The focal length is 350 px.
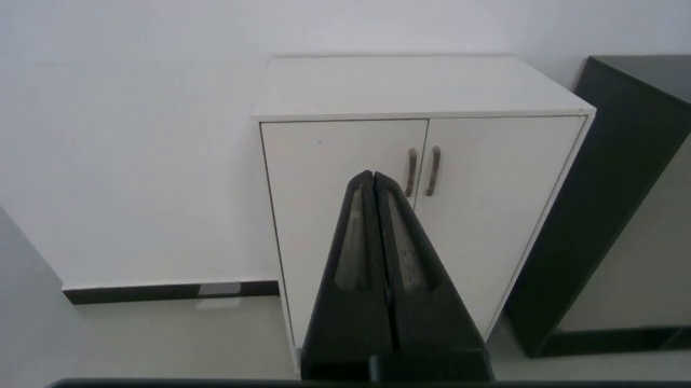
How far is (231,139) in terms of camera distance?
2.475ft

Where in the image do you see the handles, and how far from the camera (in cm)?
(434, 170), 54.3 cm

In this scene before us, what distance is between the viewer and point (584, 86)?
71.5 cm

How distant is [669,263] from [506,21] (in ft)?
1.961

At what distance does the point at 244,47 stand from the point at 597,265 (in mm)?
811

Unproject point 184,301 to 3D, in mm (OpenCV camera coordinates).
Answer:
(-480, 308, 1049)

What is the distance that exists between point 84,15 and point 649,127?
0.964m

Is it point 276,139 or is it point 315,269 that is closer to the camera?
point 276,139

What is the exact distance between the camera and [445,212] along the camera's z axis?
61.7 cm

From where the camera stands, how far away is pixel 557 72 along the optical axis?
724 millimetres

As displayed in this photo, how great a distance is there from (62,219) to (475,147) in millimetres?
938

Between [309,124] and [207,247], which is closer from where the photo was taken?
[309,124]

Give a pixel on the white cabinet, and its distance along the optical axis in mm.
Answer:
(420, 128), 505 mm

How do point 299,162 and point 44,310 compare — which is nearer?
point 299,162

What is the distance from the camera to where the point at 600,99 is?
67.5cm

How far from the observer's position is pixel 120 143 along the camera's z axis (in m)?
0.734

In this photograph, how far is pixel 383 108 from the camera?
1.626 feet

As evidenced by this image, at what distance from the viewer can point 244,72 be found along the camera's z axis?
0.671m

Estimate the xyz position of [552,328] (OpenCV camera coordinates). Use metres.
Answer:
(0.508, 0.318, 0.856)
